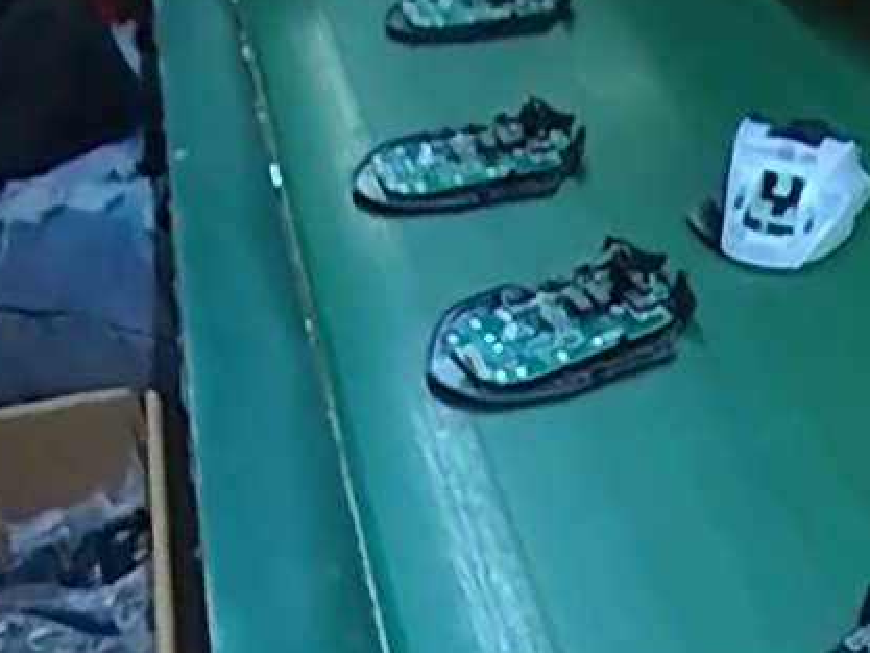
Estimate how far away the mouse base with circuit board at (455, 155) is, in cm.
63.7
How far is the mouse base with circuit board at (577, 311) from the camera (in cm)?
52.9
